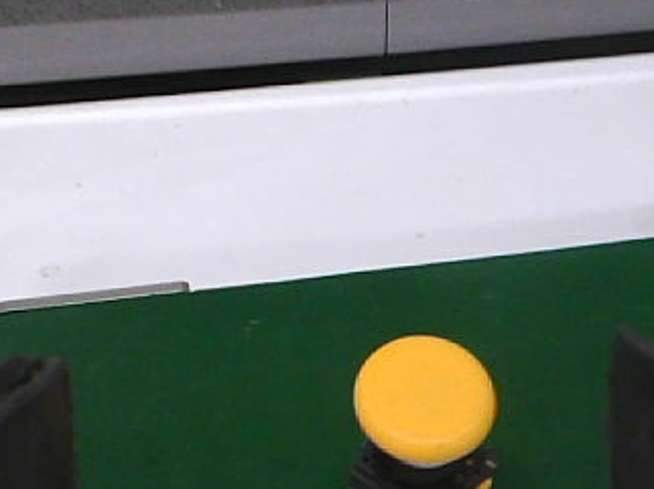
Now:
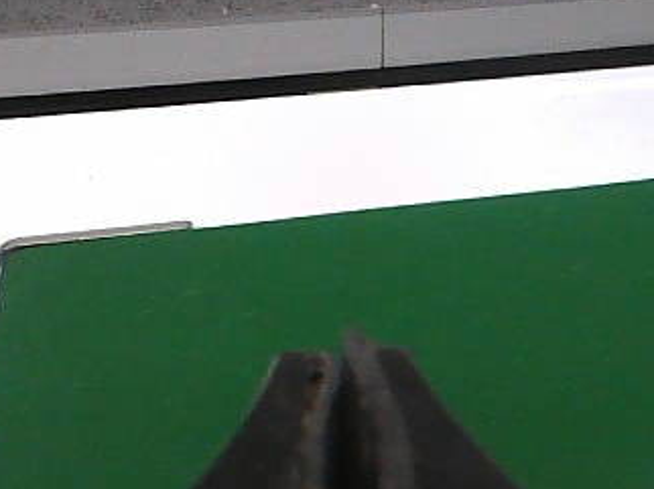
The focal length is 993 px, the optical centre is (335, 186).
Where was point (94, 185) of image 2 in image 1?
[82, 193]
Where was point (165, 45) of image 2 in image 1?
[154, 34]
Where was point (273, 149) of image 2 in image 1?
[270, 149]
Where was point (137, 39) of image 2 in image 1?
[123, 29]
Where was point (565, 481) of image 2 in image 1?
out of view
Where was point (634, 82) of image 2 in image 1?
[653, 70]
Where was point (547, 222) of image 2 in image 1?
[562, 286]
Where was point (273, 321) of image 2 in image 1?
[274, 408]
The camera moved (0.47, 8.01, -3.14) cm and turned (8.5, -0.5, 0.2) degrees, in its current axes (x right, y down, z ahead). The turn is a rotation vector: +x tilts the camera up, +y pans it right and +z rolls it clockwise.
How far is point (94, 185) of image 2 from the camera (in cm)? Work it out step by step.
Match in image 1: (82, 193)
Lens distortion: small
Without the rotation = (82, 193) rotated by (-8.5, 0.5, -0.2) degrees = (88, 342)
Shift in y = 342 - 185 = 157 px
Pixels from centre = 342 - 186 = 156 px
Depth = (focal length × move down - pixels from centre × move ahead) / shift = (993 × 8.01 - 156 × (-3.14)) / 157 = (7953.93 - (-489.84)) / 157 = 8443.77 / 157 = 53.8 cm
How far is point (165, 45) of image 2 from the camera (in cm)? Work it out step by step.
Match in image 1: (154, 34)
Lens distortion: small
Without the rotation = (154, 34) rotated by (-8.5, 0.5, -0.2) degrees = (165, 183)
Shift in y = 183 - 45 = 138 px
Pixels from centre = 183 - 186 = -3 px
Depth = (focal length × move down - pixels from centre × move ahead) / shift = (993 × 8.01 - (-3) × (-3.14)) / 138 = (7953.93 - 9.42) / 138 = 7944.51 / 138 = 57.6 cm
